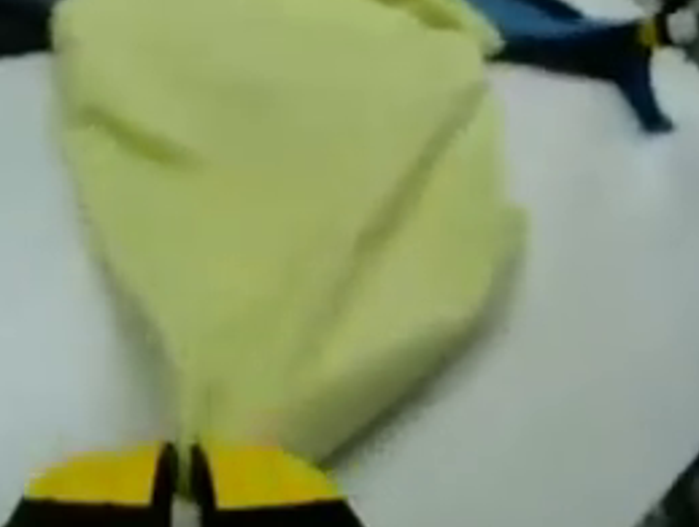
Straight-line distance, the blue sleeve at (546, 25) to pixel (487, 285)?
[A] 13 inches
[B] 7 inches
A

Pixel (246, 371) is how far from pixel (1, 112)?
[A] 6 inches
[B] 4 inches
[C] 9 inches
A

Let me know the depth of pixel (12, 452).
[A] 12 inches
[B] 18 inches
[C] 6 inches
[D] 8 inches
C

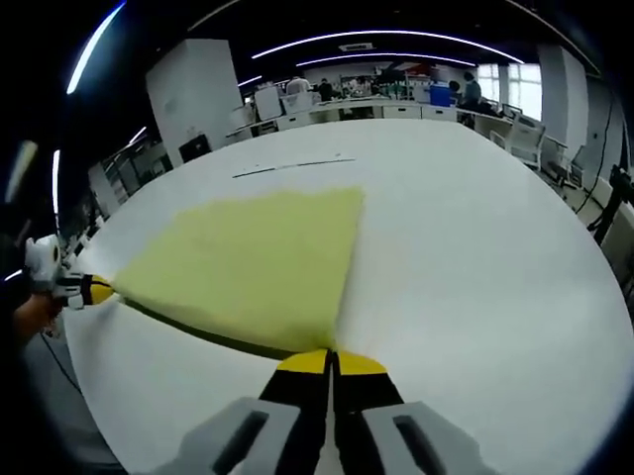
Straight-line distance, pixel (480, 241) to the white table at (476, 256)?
1 inch

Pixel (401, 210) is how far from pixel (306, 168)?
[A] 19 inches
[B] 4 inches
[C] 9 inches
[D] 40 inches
C

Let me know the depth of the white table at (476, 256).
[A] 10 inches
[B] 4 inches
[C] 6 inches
C

